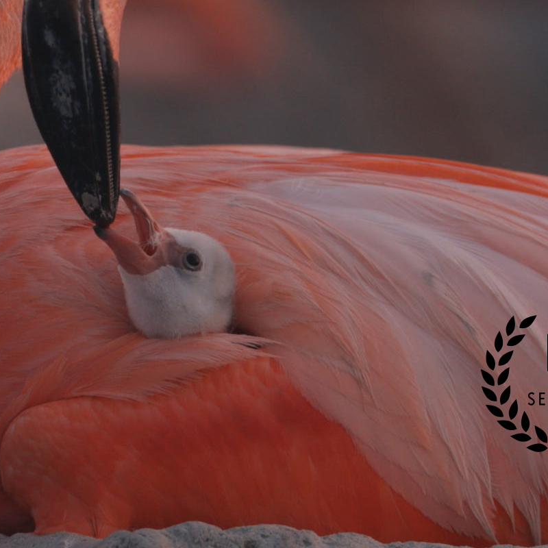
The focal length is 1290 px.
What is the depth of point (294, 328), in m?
0.508
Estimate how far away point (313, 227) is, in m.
0.546
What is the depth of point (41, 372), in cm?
50.0
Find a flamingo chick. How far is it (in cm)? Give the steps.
Position in the image: (172, 276)
Opposite edges: (119, 191), (222, 331)
Apparent span = √((222 − 119)² + (331 − 191)²) = 174 px
Physical span ≈ 6.8 cm
Depth = focal length × physical span / apparent span = 1290 × 6.8 / 174 = 50.4 cm
